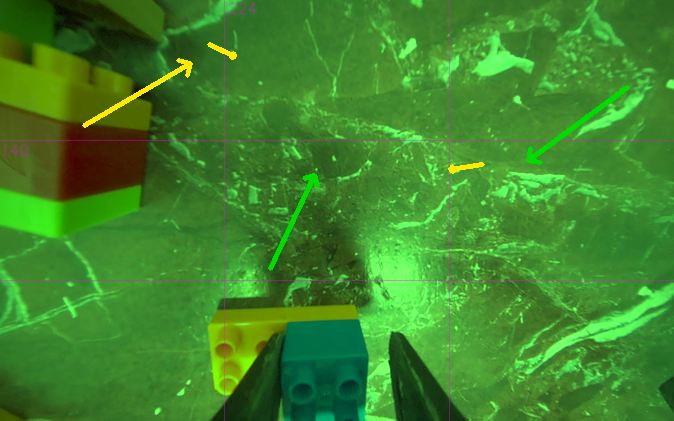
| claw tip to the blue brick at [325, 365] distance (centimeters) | 1.3 |
